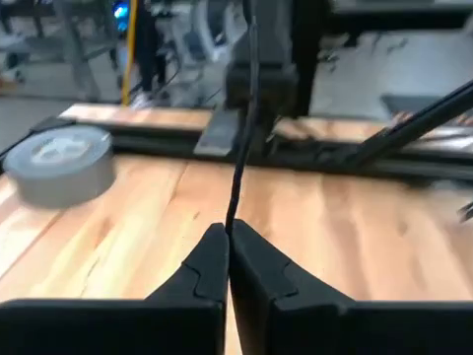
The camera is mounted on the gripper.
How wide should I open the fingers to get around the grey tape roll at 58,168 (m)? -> Approx. 0.126 meters.
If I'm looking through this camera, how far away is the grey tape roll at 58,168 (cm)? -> Approx. 39.2 centimeters.
